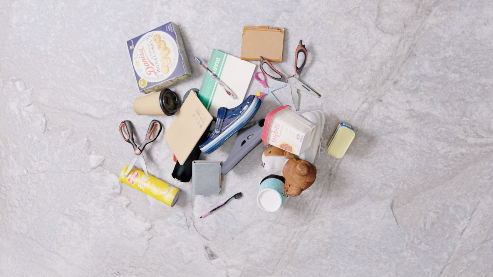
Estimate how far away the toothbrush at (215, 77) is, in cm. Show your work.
Edges: (195, 56), (235, 98)
Real size parallel to the image plane ≈ 18.8 cm
Apparent size = √((235 − 195)² + (98 − 56)²) = 58 px
Focal length ≈ 350 px
Distance = focal length × real size / apparent size = 350 × 18.8 / 58 = 113.4 cm
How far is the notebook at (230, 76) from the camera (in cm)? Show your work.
Edges: (235, 56), (212, 116)
Real size parallel to the image plane ≈ 20.8 cm
Apparent size = √((235 − 212)² + (116 − 56)²) = 64 px
Distance = focal length × real size / apparent size = 350 × 20.8 / 64 = 113.8 cm
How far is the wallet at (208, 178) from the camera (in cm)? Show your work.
Edges: (206, 160), (206, 195)
Real size parallel to the image plane ≈ 12.0 cm
Apparent size = 195 − 160 = 35 px
Distance = focal length × real size / apparent size = 350 × 12.0 / 35 = 120.0 cm
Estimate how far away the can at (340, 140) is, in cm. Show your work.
Edges: (350, 124), (331, 155)
Real size parallel to the image plane ≈ 11.1 cm
Apparent size = √((350 − 331)² + (155 − 124)²) = 36 px
Distance = focal length × real size / apparent size = 350 × 11.1 / 36 = 107.9 cm
